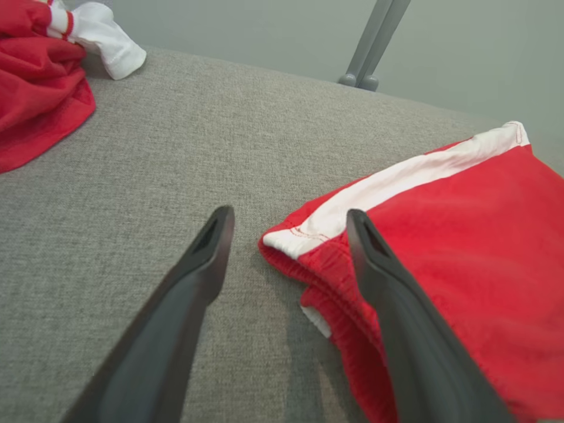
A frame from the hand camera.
Between point (265, 111) and point (30, 44), the more distant from the lens is point (265, 111).
A straight line from point (26, 48) to point (448, 277) would be 26 cm long.
The camera sees point (72, 190) at a depth of 14 cm.
The z-distance from the camera to point (448, 277) is 16 cm.
Checking point (207, 113) against point (26, 48), the one with less depth is point (26, 48).
Relative to the camera, point (271, 81) sits at a depth of 28 cm.
